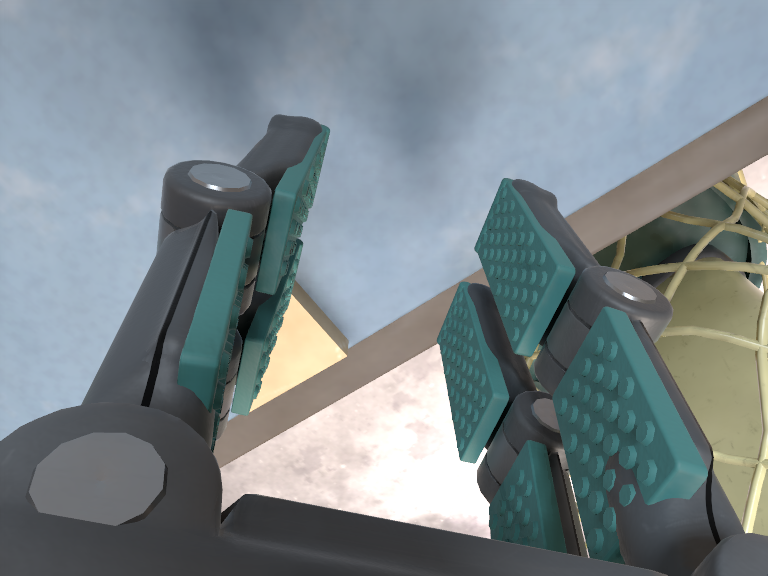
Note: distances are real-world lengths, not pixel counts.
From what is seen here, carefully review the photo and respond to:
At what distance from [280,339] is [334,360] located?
0.021m

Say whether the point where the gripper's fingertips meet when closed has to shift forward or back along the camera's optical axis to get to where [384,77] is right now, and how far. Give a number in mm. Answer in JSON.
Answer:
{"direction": "forward", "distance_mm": 35}

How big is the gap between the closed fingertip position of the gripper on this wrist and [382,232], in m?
0.062

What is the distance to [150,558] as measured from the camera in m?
0.032

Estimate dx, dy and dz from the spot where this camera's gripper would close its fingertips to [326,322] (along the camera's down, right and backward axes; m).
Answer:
(0.015, -0.022, -0.073)

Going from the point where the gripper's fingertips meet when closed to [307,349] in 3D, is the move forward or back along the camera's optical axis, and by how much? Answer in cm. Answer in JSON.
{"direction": "forward", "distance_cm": 7.2}

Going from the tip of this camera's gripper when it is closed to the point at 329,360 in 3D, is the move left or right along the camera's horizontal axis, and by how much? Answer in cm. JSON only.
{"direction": "left", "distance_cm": 2.1}

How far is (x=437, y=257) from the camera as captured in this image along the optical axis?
0.635 ft

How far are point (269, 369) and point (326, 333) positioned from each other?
1.07 inches

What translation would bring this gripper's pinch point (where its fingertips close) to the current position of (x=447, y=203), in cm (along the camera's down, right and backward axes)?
(-2.5, 2.0, -5.4)

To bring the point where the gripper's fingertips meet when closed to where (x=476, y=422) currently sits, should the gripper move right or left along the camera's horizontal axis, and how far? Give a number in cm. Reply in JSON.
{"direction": "right", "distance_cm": 1.8}

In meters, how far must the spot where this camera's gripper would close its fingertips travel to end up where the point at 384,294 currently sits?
0.072

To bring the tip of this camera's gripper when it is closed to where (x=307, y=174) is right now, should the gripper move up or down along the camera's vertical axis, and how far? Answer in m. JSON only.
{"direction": "up", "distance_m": 0.018}

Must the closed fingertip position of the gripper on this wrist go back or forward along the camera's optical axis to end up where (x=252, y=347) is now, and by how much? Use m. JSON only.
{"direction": "back", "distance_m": 0.024}

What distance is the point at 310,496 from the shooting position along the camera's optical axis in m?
1.515

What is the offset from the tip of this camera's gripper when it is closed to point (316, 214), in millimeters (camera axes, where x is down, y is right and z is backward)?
(-22, -24, -56)

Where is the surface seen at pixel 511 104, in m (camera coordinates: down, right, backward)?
(-0.055, 0.038, -0.168)

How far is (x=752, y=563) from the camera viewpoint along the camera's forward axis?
1.88 inches

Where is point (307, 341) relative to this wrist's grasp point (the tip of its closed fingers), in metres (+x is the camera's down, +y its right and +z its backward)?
(0.022, -0.029, -0.070)

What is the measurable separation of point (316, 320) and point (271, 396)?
3.9 centimetres
